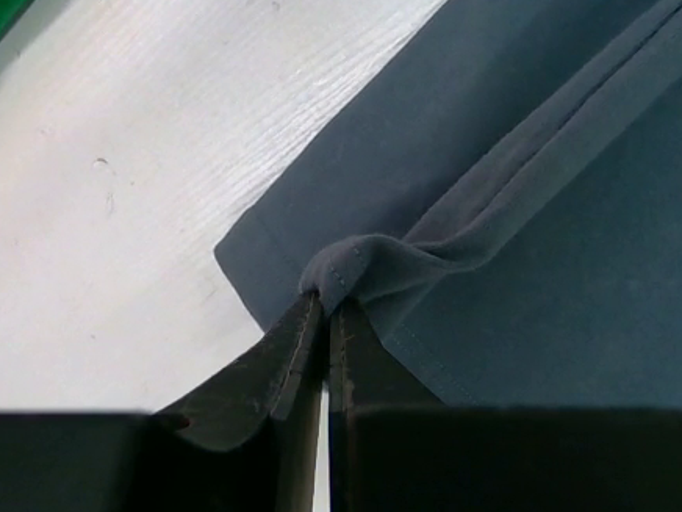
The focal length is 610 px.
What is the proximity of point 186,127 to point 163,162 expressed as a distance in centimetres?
1.7

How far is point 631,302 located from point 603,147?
0.189 feet

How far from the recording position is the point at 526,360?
22.8 centimetres

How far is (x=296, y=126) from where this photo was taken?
0.749ft

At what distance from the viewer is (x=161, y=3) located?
0.23 m

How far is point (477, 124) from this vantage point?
21.1 centimetres

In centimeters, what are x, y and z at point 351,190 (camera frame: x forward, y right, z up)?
(22.4, 0.4, 2.4)

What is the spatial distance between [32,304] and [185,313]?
69 millimetres

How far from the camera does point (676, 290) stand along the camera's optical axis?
0.710 ft

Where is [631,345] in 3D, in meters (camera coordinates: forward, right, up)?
(0.221, 0.106, -0.032)

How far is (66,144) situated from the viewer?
0.25 meters

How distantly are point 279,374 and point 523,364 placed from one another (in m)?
0.15

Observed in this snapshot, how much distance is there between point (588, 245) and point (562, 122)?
0.05 meters

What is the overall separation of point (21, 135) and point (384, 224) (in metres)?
0.15

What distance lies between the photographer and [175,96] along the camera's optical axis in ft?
0.77

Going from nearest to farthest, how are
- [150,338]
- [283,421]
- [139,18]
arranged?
1. [283,421]
2. [139,18]
3. [150,338]

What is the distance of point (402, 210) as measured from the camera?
0.716 feet

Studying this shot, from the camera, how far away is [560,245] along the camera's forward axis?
218 millimetres

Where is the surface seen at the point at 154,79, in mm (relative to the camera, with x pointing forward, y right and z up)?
(235, -72, 68)

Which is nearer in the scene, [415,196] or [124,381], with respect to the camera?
[415,196]

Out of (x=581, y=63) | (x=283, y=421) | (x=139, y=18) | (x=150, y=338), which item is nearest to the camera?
(x=283, y=421)

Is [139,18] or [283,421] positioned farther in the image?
[139,18]

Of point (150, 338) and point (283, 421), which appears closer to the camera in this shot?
point (283, 421)
